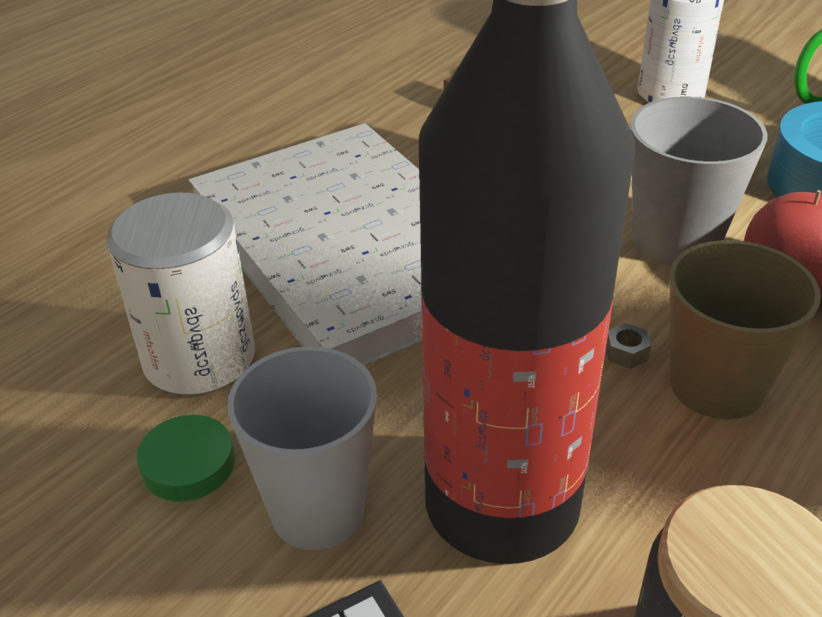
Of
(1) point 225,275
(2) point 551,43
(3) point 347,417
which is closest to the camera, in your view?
(2) point 551,43

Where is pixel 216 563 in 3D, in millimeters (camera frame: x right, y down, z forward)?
(-104, 137, 512)

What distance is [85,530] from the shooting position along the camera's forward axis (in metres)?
0.53

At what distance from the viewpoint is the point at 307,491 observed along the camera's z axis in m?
0.47

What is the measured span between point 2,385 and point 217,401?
0.14m

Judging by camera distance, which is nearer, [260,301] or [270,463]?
[270,463]

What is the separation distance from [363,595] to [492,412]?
0.12 meters

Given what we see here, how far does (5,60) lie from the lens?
3.211 feet

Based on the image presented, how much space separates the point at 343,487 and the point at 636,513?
16.8 cm

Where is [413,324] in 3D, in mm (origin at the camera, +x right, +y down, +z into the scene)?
(2, 10, 631)

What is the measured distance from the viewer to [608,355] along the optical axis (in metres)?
0.62

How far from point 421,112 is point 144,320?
401 millimetres

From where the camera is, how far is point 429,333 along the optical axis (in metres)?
0.44

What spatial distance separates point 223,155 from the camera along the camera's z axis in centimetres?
82.9

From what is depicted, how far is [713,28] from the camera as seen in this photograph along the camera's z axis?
82.4 centimetres

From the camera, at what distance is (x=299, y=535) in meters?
0.51

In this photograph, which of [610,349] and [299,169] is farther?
[299,169]
